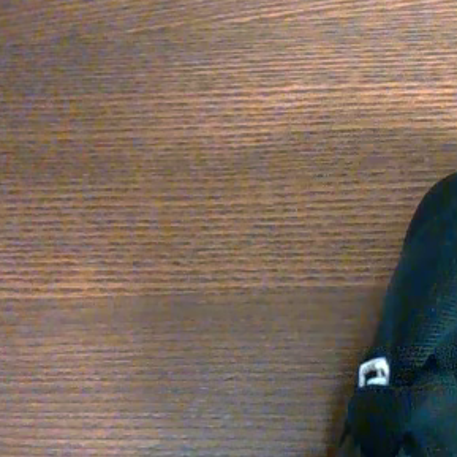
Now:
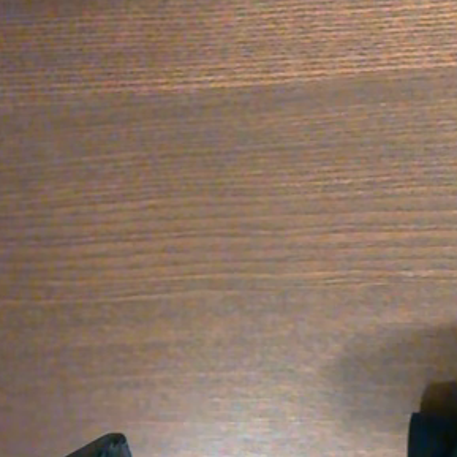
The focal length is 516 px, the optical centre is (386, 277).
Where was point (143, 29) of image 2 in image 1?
out of view
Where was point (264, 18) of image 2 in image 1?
[46, 206]
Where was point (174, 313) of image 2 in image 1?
out of view
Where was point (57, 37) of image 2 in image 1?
out of view
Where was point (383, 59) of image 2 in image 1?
[207, 271]
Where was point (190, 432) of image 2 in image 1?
out of view
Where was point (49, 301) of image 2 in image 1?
out of view
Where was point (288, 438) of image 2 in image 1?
out of view
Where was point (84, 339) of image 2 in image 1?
out of view
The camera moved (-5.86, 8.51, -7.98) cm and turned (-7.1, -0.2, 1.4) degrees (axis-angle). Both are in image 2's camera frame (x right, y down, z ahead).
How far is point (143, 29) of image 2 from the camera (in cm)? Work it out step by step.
In image 1: out of view, so can't triangulate
Depth by eye ≈ 26.0 cm
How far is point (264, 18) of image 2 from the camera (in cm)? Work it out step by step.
In image 1: (46, 206)
Lens distortion: small
Corrected for the turn = (46, 206) rotated by (7.1, 0.2, -1.4) degrees = (38, 148)
Parallax in x = 38 - 264 = -226 px
Pixels from centre = 38 - 386 = -348 px
Depth = (focal length · move right - pixels from centre · move ahead) / parallax = (516 · (-5.86) - (-348) · (-7.98)) / (-226) = (-3023.76 - 2777.04) / (-226) = -5800.8 / (-226) = 25.7 cm
